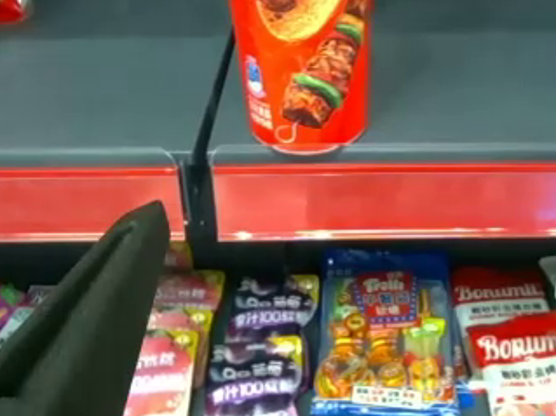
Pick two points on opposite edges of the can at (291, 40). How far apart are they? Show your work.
Physical span ≈ 6.0 cm
Endpoints: (237, 40), (368, 40)
Span in the image = 368 - 237 = 131 px
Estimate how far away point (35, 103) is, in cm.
33.5
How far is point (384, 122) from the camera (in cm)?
31.1
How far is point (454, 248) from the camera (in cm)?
75.9
